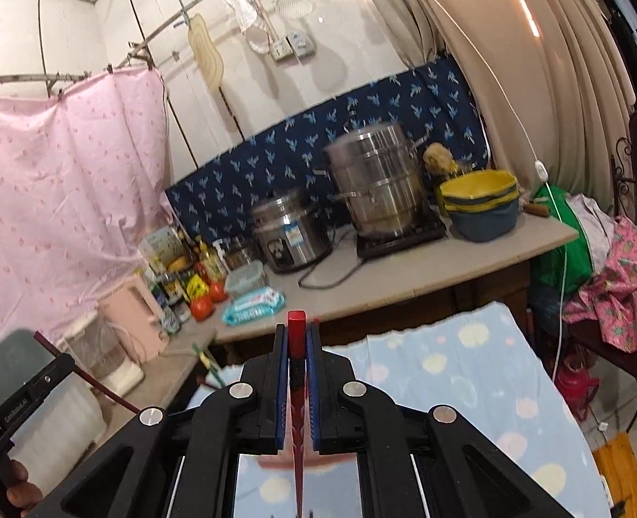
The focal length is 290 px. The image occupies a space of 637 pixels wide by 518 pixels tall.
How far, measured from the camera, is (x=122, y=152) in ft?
3.169

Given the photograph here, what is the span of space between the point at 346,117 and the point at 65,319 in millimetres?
1222

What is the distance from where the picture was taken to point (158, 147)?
3.838ft

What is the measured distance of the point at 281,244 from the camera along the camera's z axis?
0.969 m

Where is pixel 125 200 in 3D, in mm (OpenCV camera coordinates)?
(-811, -252, 1013)

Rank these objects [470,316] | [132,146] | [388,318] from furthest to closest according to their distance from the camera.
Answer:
[132,146]
[388,318]
[470,316]

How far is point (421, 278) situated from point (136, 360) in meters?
0.835

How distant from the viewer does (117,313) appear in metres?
0.674

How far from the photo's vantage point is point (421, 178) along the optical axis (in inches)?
31.86

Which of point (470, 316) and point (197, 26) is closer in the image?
point (470, 316)

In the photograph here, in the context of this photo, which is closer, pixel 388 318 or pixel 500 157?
pixel 388 318

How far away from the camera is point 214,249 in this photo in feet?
3.967

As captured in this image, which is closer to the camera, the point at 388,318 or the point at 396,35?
the point at 388,318

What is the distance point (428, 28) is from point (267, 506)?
143.4 cm

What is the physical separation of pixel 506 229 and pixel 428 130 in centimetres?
53.1

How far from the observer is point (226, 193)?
1.239 m

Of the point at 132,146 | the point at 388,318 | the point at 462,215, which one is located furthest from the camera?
the point at 132,146

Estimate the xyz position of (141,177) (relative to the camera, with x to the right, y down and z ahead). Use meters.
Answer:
(-0.775, -0.363, 1.076)

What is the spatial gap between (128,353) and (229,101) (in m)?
1.128

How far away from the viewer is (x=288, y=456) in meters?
0.342

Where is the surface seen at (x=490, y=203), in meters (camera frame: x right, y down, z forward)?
(0.428, -0.136, 0.622)

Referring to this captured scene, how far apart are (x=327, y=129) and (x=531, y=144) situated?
0.814 m

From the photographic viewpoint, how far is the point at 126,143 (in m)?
0.982
